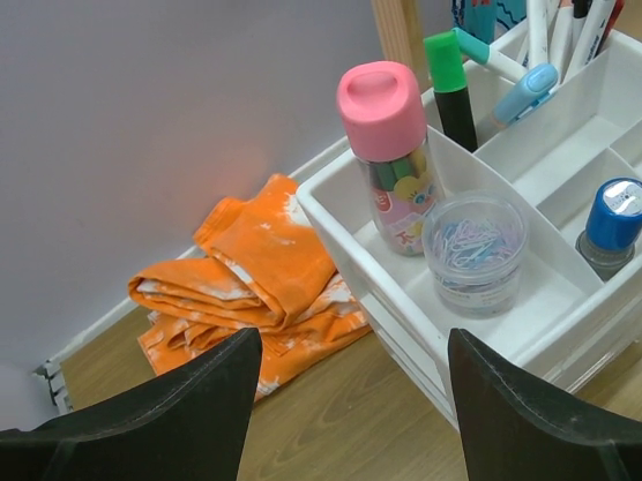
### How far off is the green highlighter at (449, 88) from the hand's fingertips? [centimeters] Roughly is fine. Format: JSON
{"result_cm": 20}

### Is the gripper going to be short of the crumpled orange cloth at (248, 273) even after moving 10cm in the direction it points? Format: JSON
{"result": true}

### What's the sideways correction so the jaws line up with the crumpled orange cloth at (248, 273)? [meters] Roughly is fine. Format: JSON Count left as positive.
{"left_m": 0.13}

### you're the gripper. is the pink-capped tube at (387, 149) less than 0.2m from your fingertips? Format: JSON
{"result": true}

